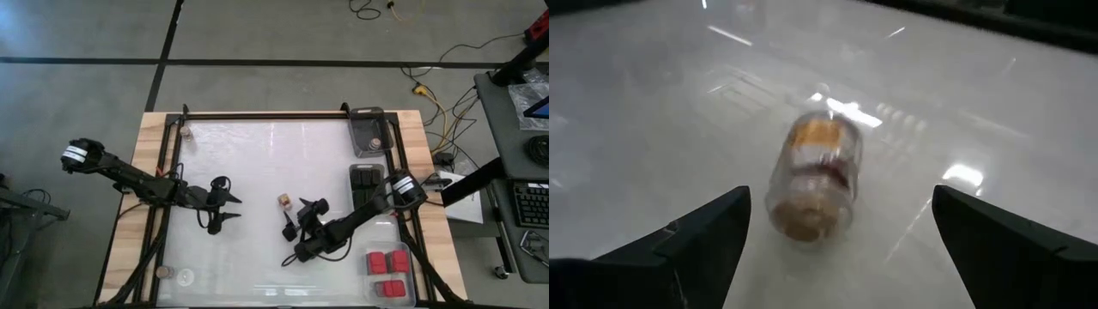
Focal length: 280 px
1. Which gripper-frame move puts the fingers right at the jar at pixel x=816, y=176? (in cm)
Left 1.3 cm, up 0.7 cm and forward 0.8 cm
